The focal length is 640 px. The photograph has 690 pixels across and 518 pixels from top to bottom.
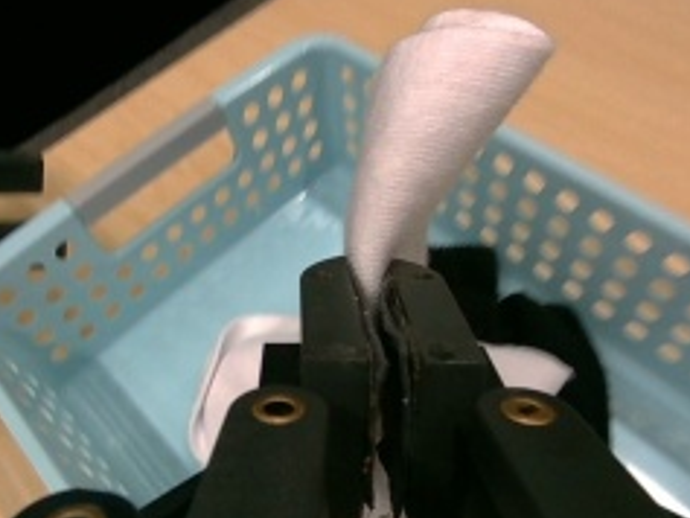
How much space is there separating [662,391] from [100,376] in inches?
9.87

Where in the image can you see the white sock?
[432,141]

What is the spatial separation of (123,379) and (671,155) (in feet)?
1.004

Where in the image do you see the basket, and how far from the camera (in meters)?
(176, 257), 0.307 meters

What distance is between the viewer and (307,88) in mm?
312

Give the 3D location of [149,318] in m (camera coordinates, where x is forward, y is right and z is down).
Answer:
(0.312, -0.098, 0.030)

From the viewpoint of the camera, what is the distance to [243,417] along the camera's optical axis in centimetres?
6.9

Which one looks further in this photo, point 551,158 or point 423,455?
point 551,158

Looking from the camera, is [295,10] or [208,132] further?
[295,10]

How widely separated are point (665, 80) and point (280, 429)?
0.389 meters

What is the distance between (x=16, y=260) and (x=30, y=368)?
0.054 metres

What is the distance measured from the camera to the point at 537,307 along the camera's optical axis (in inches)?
10.66

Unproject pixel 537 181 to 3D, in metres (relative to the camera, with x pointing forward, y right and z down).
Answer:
(0.256, 0.076, -0.031)

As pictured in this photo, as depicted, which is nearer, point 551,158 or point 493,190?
point 551,158

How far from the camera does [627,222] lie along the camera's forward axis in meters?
0.233

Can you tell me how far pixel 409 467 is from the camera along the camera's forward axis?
79 mm

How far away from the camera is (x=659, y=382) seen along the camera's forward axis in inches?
10.61

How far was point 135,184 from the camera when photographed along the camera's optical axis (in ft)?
0.881

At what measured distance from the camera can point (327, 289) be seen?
0.319 ft
